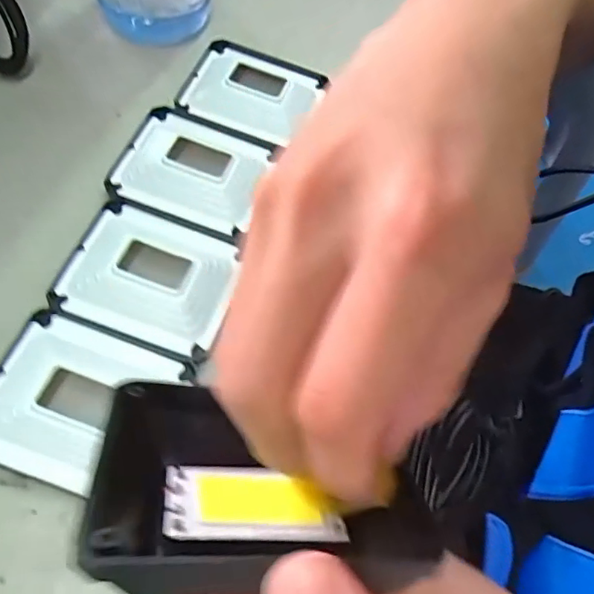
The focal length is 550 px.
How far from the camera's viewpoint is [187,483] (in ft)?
0.480

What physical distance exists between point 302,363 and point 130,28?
307 mm

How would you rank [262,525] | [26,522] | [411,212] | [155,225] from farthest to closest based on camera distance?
[155,225]
[26,522]
[262,525]
[411,212]

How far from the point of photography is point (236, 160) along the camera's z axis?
29.9 centimetres

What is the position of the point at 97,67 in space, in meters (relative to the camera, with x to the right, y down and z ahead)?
(-0.124, -0.143, 0.344)

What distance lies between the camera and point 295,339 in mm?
115

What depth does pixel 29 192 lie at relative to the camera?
11.27 inches

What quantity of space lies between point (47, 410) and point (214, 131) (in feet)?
0.588

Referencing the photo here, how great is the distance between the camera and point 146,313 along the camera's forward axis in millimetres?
260

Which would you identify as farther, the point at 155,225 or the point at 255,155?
the point at 255,155

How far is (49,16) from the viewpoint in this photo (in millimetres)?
352

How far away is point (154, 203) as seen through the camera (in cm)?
29.3

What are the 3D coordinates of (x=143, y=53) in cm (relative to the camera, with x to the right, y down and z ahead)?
(-9.7, -15.4, 35.0)

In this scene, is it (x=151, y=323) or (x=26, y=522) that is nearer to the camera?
(x=26, y=522)

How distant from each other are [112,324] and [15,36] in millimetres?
182

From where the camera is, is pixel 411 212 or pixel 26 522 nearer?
pixel 411 212

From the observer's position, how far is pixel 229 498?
0.141m

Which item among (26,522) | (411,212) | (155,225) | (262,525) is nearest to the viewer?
(411,212)

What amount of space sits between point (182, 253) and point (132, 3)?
16.3 cm

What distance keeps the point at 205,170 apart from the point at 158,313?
82mm

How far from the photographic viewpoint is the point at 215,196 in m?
0.291

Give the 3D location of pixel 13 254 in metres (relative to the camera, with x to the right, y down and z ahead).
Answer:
(-0.137, -0.021, 0.267)

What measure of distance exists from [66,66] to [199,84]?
0.083 m
